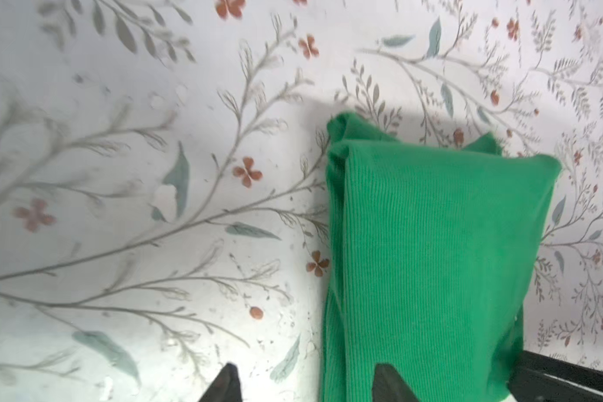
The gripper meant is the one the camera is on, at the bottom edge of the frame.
Guess how far the green cloth seen at (x=437, y=216) is from the lens.
1. 0.436 metres
2. 0.145 metres
3. 0.755 metres
4. 0.251 metres
Answer:
2. 0.145 metres
From the wrist camera view, is the green cloth seen at (x=437, y=216) on the gripper's left side?
1. No
2. Yes
Answer:
1. No
